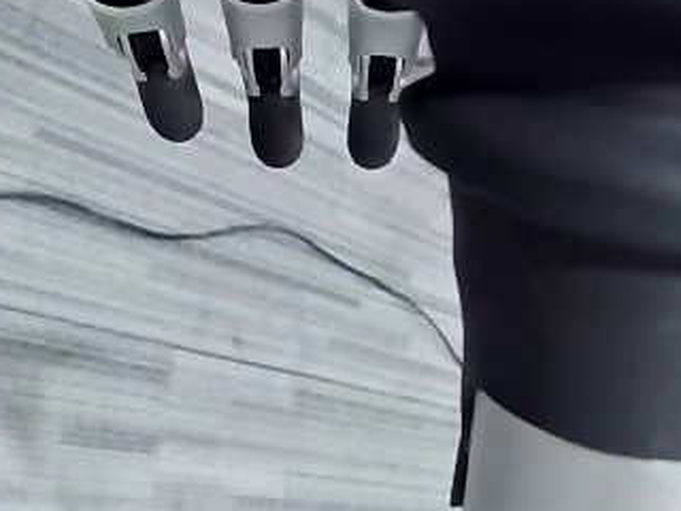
From where the picture was taken, pixel column 567, row 256 is about 2.4 inches away.
The distance from pixel column 9, row 441 to pixel column 213, row 333 is 8.0 inches.
In this image, the depth of pixel column 118, row 275 is roughly 25.4 inches.
Of pixel column 137, row 41 and pixel column 9, row 441, nearest the camera position is pixel column 137, row 41.
In camera coordinates, pixel column 226, row 460 has a depth of 26.5 inches.
Between pixel column 213, row 333 and pixel column 115, row 39, the greater distance from the camera belongs to pixel column 213, row 333.
